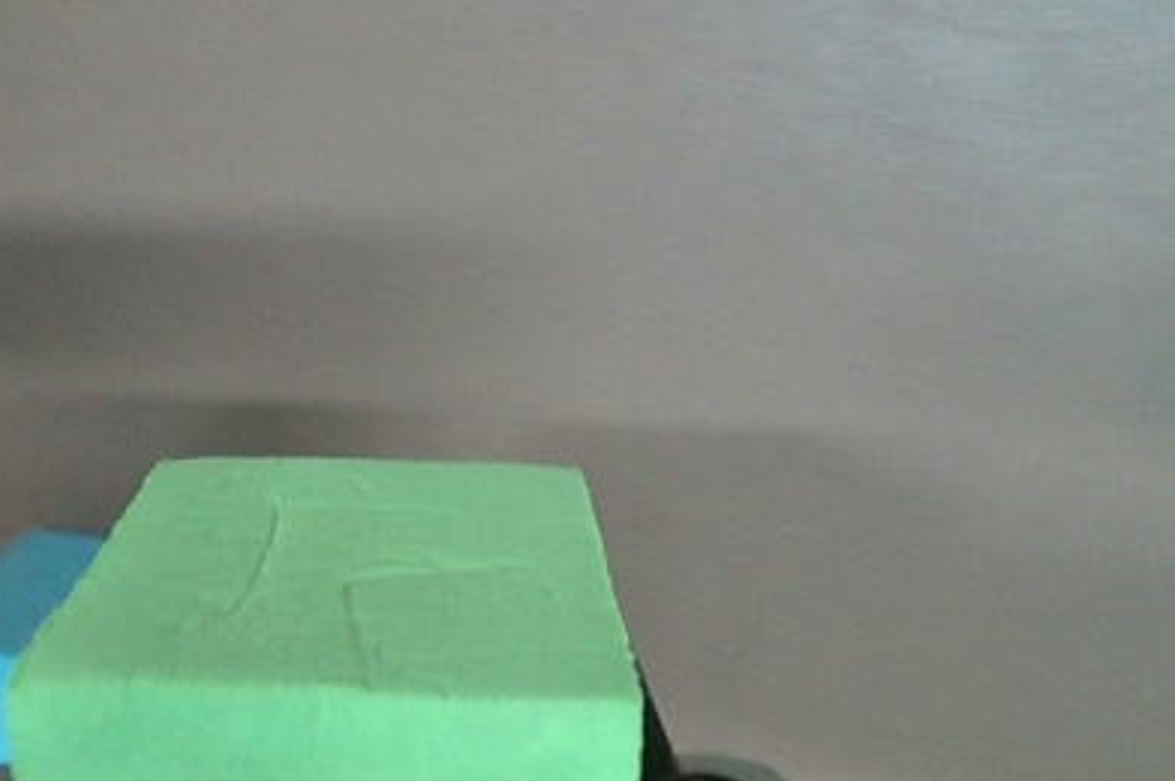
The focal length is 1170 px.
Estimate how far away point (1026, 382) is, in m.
0.241
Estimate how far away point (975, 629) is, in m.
0.248
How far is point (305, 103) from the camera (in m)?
0.251
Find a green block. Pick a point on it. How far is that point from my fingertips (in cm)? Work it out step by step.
Where the fingertips would meet: pixel (369, 683), depth ≈ 16.4 cm
Green block: pixel (329, 728), depth ≈ 10.5 cm
Forward = object depth - fingertip depth = 10.5 - 16.4 = -5.9 cm
Right of the fingertips ≈ 0.0 cm
Down from the fingertips ≈ -1.7 cm
Distance = sqrt(forward^2 + right^2 + down^2) = sqrt((-5.9)^2 + 0.0^2 + (-1.7)^2) = 6.1 cm
